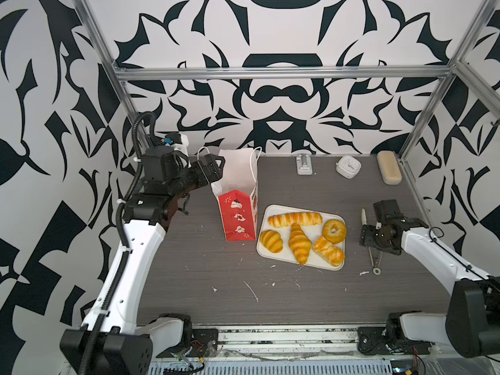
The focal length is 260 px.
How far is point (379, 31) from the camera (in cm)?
86.3
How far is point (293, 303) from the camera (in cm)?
82.4
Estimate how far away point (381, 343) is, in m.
0.745
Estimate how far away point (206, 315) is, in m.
0.806
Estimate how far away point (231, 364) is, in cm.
71.6
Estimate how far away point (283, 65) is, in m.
0.949
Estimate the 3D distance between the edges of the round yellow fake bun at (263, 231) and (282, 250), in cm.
9.0
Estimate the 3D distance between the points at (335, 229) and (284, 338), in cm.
40.1
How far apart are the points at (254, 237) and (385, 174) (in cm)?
62.2
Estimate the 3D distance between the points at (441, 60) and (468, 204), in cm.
51.4
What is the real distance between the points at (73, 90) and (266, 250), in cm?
77.7
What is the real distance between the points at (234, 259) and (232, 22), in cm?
78.0
